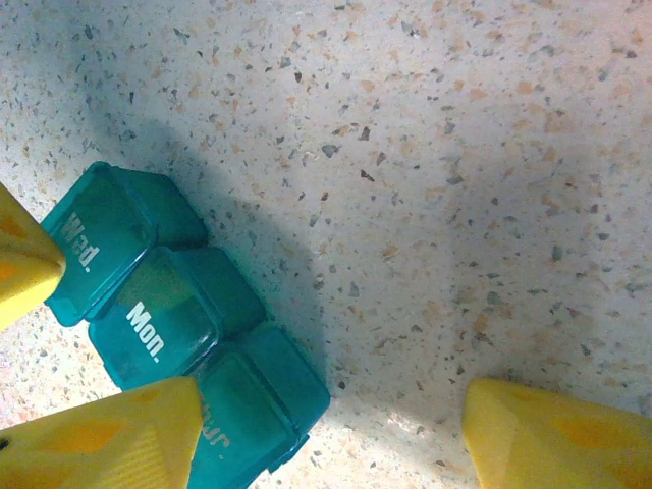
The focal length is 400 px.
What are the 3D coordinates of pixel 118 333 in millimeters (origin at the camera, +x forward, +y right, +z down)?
(105, -55, 22)

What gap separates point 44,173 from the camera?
0.146 m

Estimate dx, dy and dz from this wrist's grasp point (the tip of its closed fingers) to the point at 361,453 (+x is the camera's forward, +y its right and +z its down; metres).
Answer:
(0.011, 0.007, 0.019)

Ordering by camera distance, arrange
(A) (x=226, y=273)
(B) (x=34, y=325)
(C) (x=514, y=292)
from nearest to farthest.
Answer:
(C) (x=514, y=292) < (A) (x=226, y=273) < (B) (x=34, y=325)

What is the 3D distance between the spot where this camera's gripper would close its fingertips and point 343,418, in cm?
1.7

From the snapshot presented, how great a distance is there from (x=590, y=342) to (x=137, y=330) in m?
0.106

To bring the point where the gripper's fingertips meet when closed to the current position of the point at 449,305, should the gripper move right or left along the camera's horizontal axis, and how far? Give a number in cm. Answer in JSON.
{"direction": "right", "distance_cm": 2.7}

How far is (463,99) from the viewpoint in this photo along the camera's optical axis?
0.088 m

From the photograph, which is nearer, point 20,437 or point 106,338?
point 20,437

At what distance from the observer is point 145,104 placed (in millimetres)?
124

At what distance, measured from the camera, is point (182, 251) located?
0.104m

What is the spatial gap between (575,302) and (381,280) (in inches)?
1.64

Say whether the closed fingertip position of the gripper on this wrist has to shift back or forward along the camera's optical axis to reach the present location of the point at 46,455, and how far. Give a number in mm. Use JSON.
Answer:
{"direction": "back", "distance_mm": 34}

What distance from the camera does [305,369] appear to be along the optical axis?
0.106 metres

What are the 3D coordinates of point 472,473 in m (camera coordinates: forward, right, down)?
(0.093, 0.034, 0.053)

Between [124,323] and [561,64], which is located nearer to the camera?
[561,64]

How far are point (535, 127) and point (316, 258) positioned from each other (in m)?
0.058

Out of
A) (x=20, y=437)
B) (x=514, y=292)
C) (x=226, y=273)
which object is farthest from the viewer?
(x=226, y=273)

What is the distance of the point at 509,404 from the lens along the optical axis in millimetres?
75

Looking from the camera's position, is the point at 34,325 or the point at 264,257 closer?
the point at 264,257

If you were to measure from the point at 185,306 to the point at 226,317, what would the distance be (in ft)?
0.033

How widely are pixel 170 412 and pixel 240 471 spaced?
0.097 feet

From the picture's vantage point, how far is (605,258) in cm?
8.0

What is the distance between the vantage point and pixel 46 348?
0.505 feet

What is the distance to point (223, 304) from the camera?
0.101 m

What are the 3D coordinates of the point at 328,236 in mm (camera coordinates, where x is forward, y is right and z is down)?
(103, 0, -3)
